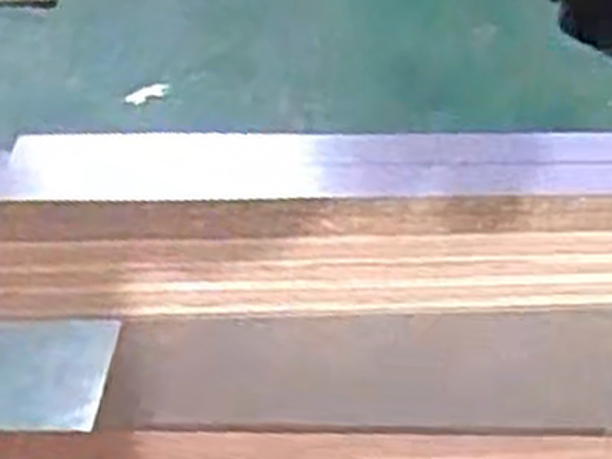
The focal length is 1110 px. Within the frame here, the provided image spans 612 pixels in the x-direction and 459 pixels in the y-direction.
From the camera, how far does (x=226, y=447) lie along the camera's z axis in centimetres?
73.2

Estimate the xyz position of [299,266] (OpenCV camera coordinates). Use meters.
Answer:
(-0.003, 0.026, 0.824)

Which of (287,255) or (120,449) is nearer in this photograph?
(120,449)

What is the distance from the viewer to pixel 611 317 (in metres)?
0.85

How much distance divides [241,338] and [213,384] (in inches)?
1.84

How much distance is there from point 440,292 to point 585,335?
12.5 centimetres

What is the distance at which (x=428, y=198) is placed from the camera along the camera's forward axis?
2.545ft

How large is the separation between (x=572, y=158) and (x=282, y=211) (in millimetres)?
217

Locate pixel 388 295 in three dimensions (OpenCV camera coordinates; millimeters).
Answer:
(63, 50, 844)

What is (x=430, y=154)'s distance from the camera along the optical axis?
0.79m

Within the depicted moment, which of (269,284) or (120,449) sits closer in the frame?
(120,449)

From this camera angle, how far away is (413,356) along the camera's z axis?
87.2 centimetres

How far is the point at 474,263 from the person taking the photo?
820mm

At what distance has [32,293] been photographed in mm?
861

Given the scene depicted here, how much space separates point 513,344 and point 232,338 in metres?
0.21

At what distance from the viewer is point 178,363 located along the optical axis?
0.88 meters

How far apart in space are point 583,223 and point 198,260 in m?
0.28

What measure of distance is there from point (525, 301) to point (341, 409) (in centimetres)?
16.8

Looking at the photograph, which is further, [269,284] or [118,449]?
[269,284]

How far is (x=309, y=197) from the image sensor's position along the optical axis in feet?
2.57

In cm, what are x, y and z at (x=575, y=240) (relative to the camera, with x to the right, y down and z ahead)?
(19.8, 0.9, 80.1)
